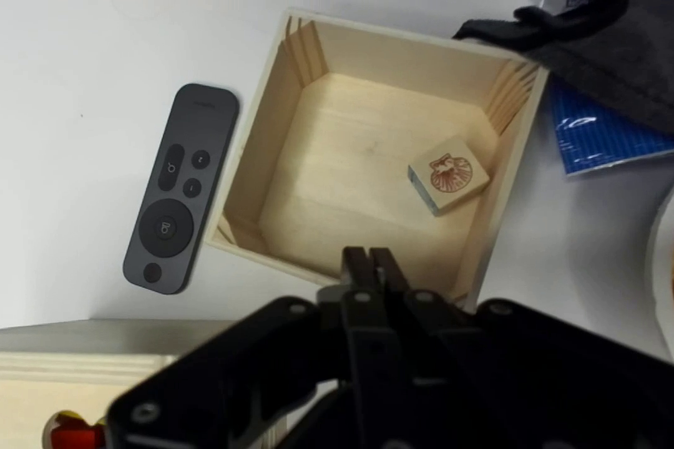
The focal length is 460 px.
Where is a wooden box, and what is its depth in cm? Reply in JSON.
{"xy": [373, 91], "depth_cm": 28.3}
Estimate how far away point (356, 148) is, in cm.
28.0
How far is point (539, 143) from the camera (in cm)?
25.7
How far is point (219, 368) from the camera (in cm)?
9.7
